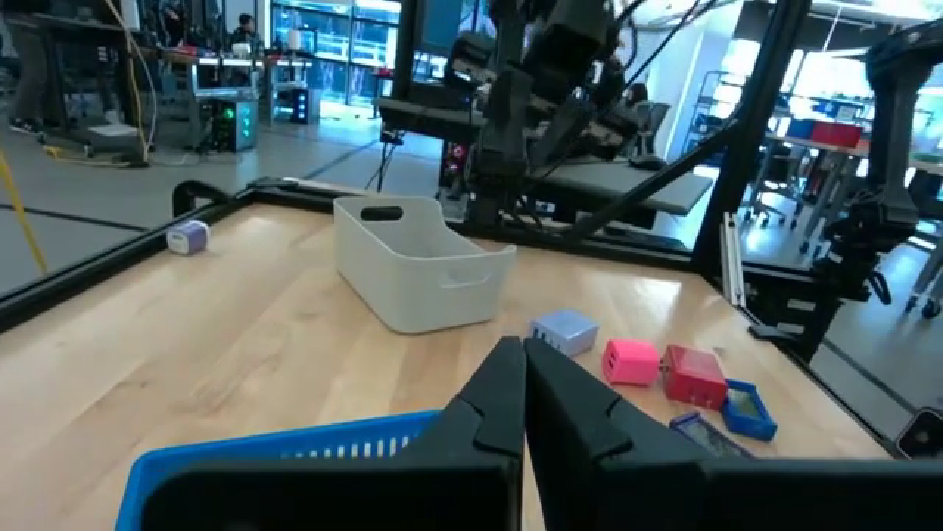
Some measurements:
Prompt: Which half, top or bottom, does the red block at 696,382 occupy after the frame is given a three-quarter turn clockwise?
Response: Top.

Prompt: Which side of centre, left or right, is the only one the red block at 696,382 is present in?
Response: Right.

